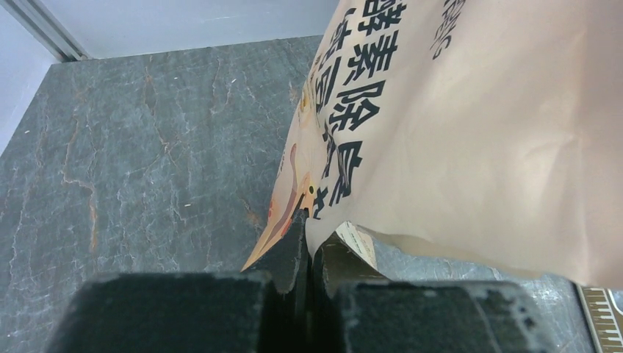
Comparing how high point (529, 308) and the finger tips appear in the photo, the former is lower.
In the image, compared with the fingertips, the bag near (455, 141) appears higher.
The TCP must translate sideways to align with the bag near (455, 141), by 3 cm right.
